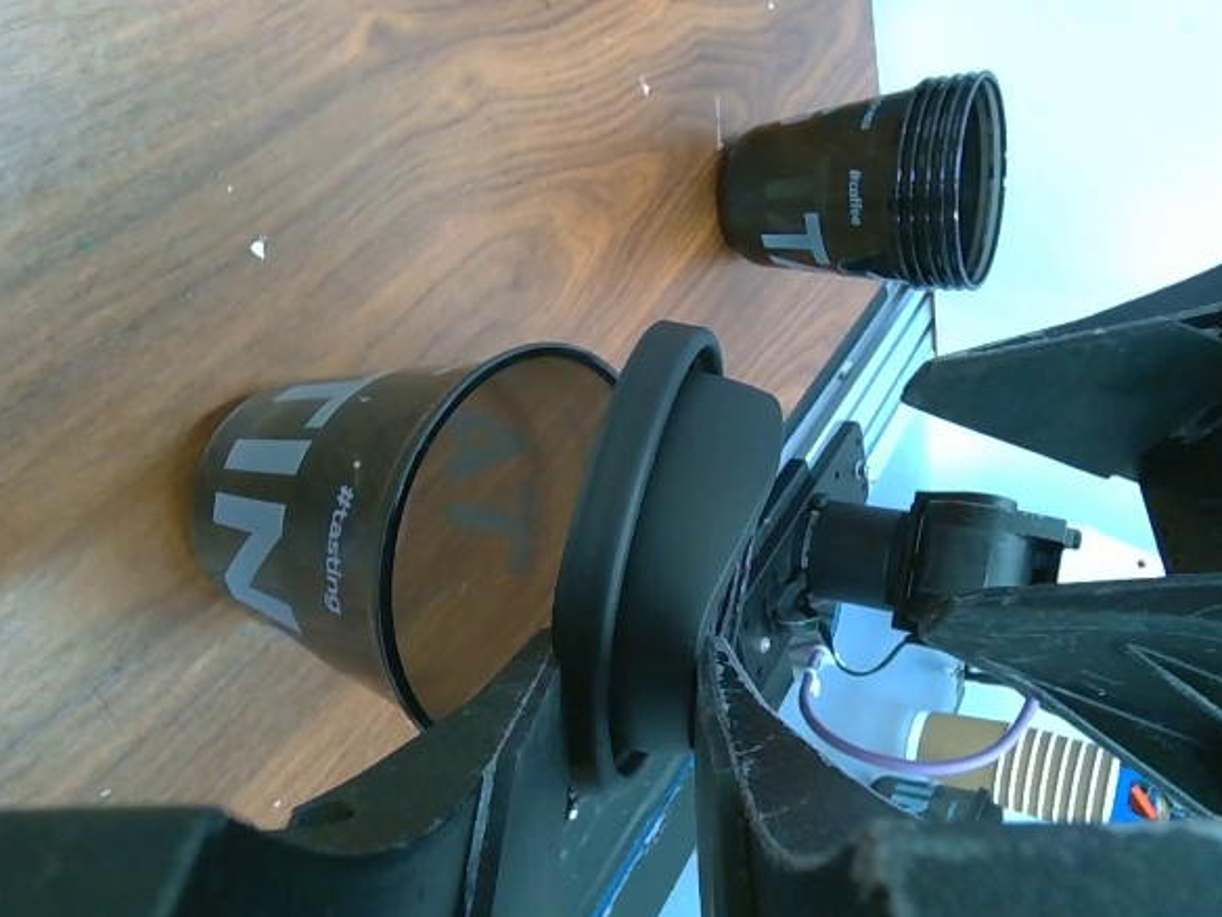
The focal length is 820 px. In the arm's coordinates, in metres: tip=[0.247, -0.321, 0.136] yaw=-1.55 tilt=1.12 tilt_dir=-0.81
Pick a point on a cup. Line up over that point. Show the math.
Cup: pixel (884, 187)
Spot straight below the gripper: (250, 551)
Error right in the image ≈ 0.228 m
Error up in the image ≈ 0.120 m
Image right, in the arm's axes = (cos(yaw), sin(yaw)) = (cos(-1.55), sin(-1.55)) = (0.021, -1.000)
Image up, in the arm's axes = (-sin(yaw), cos(yaw)) = (1.000, 0.021)
Move = error right × image right + error up × image up = 0.228 × (0.021, -1.000) + 0.120 × (1.000, 0.021) = (0.125, -0.225) m
Target = tip + move = (0.247, -0.321) + (0.125, -0.225) = (0.372, -0.546) m
Length of the move = √(0.125² + (-0.225)²) = 0.257 m
Lined up before the move (within 0.02 m)? 0.257 ≥ 0.02, so no
